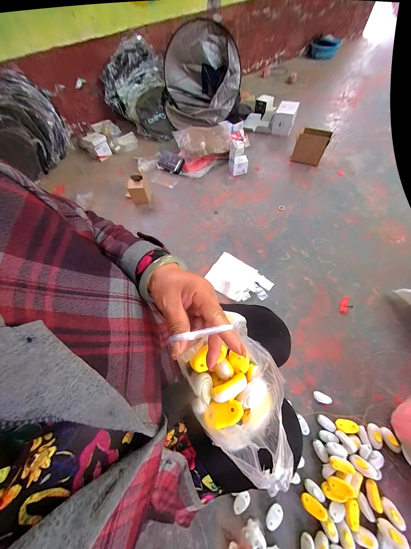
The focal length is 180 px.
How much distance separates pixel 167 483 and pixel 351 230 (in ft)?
3.925

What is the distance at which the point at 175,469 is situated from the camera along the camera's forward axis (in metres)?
0.247

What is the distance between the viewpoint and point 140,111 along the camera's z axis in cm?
149.1

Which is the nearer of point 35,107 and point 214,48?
point 214,48

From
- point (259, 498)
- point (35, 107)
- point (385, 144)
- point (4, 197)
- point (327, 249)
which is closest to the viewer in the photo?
point (4, 197)

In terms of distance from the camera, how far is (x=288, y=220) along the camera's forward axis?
103.0 centimetres

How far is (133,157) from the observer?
142.8 centimetres

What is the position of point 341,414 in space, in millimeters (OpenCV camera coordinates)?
(443, 457, 598)

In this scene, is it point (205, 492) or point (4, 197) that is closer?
point (4, 197)

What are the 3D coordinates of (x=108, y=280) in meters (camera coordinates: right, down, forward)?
(-0.108, 0.007, 0.203)

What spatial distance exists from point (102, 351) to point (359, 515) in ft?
2.779

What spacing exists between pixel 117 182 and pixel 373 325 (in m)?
1.591

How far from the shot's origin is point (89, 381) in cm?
13.2

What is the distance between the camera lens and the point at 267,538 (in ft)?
1.631

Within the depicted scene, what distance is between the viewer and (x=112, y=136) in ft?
5.674

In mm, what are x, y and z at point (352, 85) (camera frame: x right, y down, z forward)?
(1360, -1741, 1691)

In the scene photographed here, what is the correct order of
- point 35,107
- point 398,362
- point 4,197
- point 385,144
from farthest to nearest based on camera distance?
point 35,107 → point 385,144 → point 398,362 → point 4,197

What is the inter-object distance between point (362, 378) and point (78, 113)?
3024 millimetres

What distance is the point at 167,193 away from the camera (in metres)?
1.241

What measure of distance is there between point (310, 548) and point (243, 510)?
0.572ft

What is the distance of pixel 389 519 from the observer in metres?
0.475

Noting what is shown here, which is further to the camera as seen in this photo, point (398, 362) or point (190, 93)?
point (190, 93)

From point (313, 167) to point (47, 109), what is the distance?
7.104 feet
